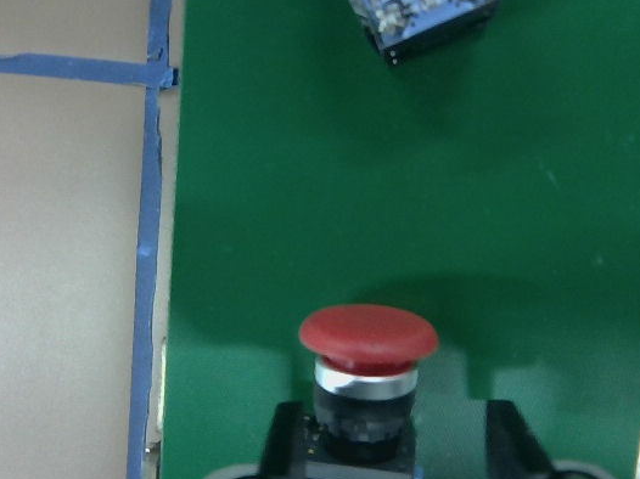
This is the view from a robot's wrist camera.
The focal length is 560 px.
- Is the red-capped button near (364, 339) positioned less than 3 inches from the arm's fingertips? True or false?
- true
